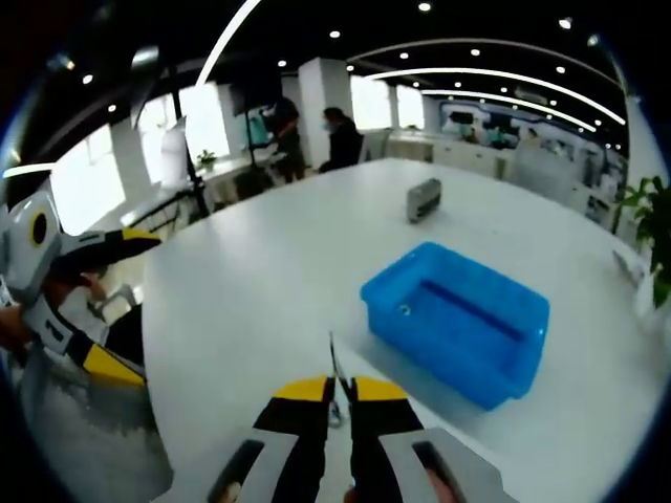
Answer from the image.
**Question:** Depth ordering question: the spot at 207,170 in front of the spot at 468,100 relative to the camera? (Y/N)
**Answer:** Y.

**Question:** Is it the case that the spot at 461,126 lies farther from the camera than the spot at 226,278? (Y/N)
**Answer:** Y.

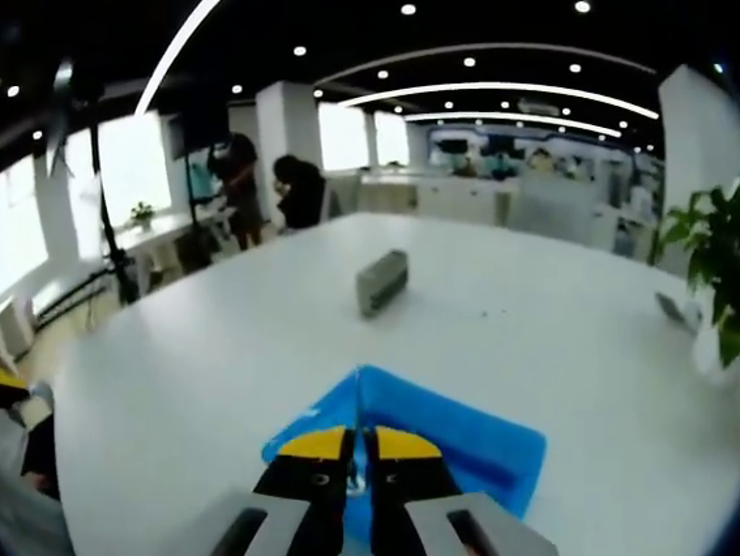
**Question:** Depth ordering question: the spot at 337,69 in front of the spot at 223,445 relative to the camera? (Y/N)
**Answer:** N.

**Question:** Is it the case that the spot at 482,355 lies farther from the camera than the spot at 418,90? (Y/N)
**Answer:** N.

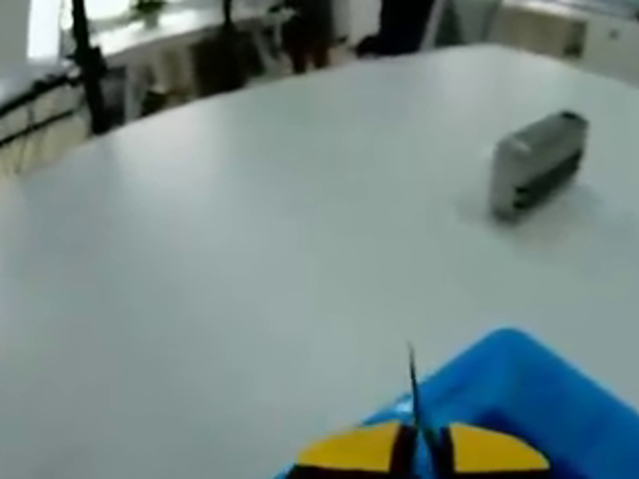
**Question:** Depth ordering question: the spot at 600,140 in front of the spot at 470,360 relative to the camera? (Y/N)
**Answer:** N.

**Question:** Is it the case that the spot at 316,120 lies farther from the camera than the spot at 262,252? (Y/N)
**Answer:** Y.

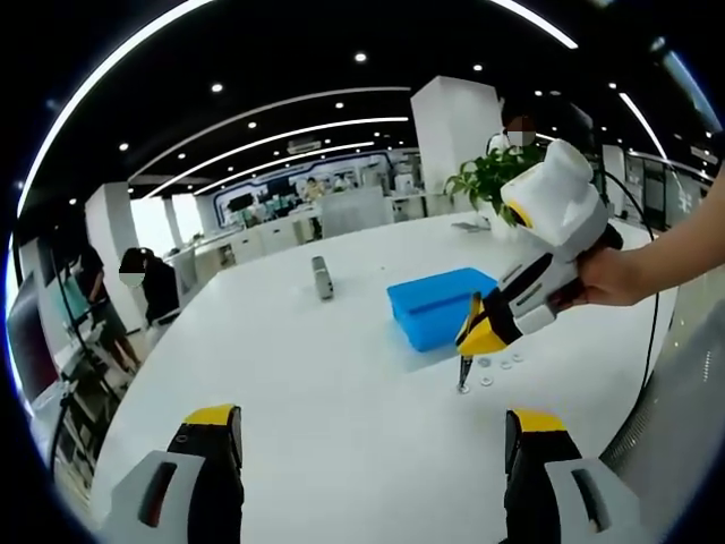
**Question:** Depth ordering question: the spot at 432,202 in front of the spot at 187,295 relative to the camera? (Y/N)
**Answer:** N.

**Question:** Is it the case that the spot at 211,142 lies farther from the camera than the spot at 331,478? (Y/N)
**Answer:** Y.

